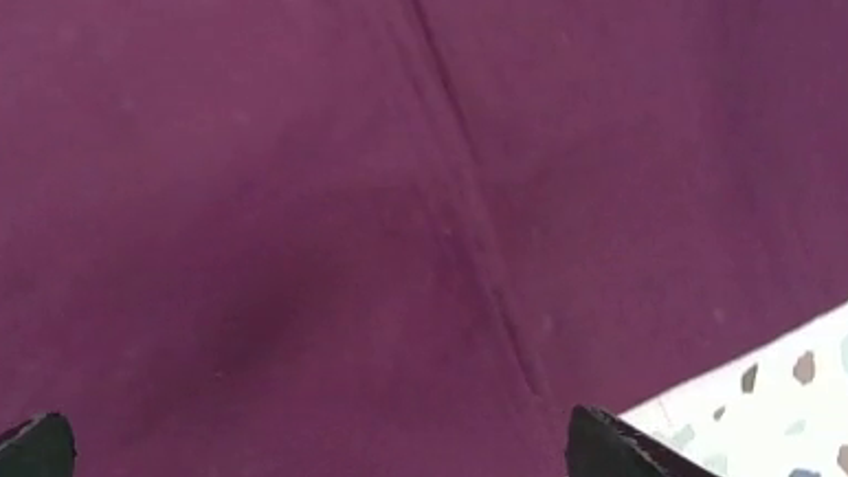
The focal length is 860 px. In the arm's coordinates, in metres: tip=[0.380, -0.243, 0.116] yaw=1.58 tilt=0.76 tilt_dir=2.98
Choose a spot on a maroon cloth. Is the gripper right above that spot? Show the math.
Maroon cloth: at (302, 117)
Spot straight below the gripper: (279, 332)
Error right in the picture: about 0.007 m
Error up in the picture: about 0.061 m
Picture right, in the arm's axes = (cos(yaw), sin(yaw)) = (cos(1.58), sin(1.58)) = (-0.009, 1.000)
Picture up, in the arm's axes = (-sin(yaw), cos(yaw)) = (-1.000, -0.009)
Move = error right * picture right + error up * picture up = 0.007 * (-0.009, 1.000) + 0.061 * (-1.000, -0.009) = (-0.061, 0.006) m
Target = tip + move = (0.380, -0.243) + (-0.061, 0.006) = (0.319, -0.237) m
Length of the move = sqrt((-0.061)^2 + 0.006^2) = 0.061 m
Lined up (within 0.02 m)? 0.061 >= 0.02, so no
